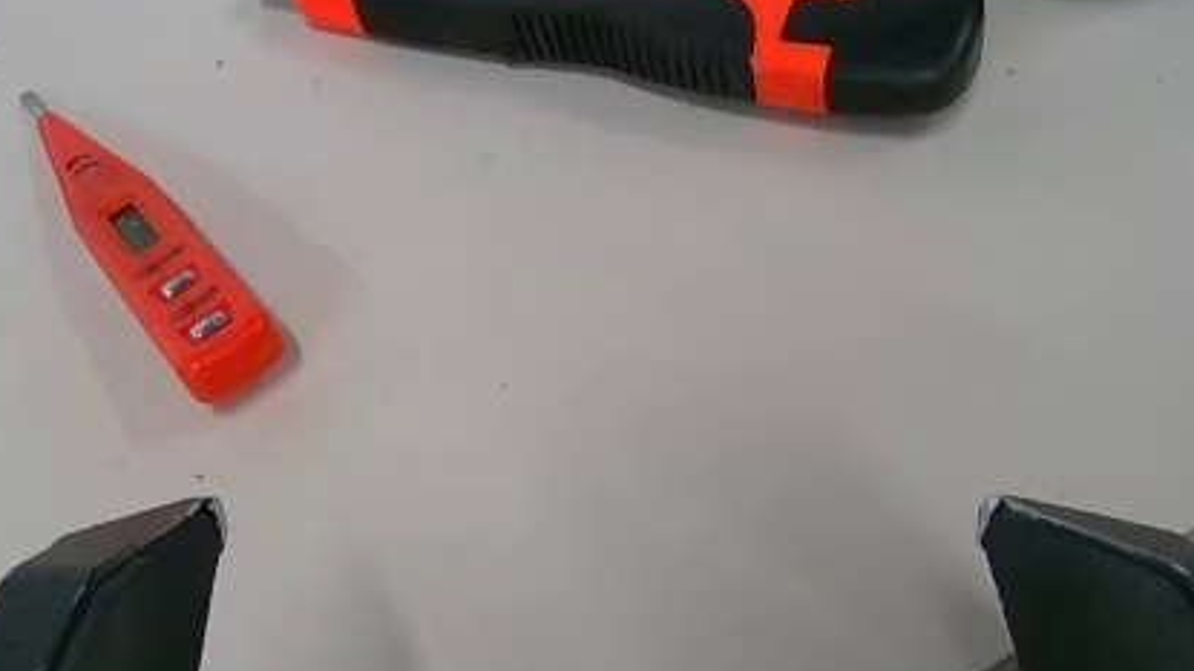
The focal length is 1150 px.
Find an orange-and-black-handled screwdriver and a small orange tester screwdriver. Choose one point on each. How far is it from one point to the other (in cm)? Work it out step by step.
Orange-and-black-handled screwdriver: at (784, 12), depth ~ 17.7 cm
Small orange tester screwdriver: at (188, 300), depth ~ 17.9 cm
Difference in the image plane ~ 10.3 cm
Depth difference = 17.9 - 17.7 = 0.2 cm
Distance = sqrt(difference in the image plane**2 + depth difference**2) = sqrt(10.3**2 + 0.2**2) = 10.3 cm
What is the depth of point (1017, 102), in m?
0.17
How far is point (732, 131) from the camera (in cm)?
18.3
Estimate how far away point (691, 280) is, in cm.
16.8
